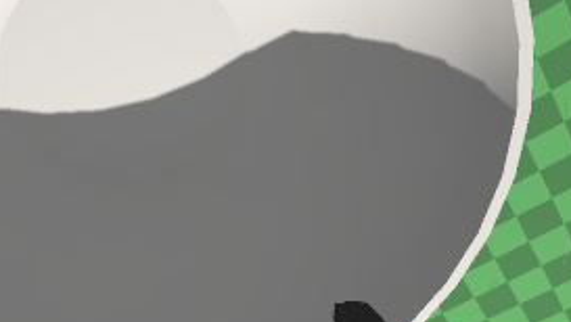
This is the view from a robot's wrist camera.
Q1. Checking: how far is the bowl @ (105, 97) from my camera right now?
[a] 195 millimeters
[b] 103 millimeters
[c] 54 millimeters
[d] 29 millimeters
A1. [a]

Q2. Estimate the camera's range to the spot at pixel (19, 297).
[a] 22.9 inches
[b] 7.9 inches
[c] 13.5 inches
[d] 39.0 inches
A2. [b]

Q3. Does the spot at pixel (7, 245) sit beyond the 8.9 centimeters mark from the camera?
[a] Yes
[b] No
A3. [a]

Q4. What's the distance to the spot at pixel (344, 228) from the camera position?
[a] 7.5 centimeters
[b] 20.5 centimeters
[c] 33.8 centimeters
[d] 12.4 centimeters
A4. [b]

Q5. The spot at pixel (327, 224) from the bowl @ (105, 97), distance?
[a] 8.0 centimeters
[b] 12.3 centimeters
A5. [a]

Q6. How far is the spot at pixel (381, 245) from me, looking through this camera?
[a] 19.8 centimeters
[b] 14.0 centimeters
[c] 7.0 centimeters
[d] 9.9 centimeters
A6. [a]

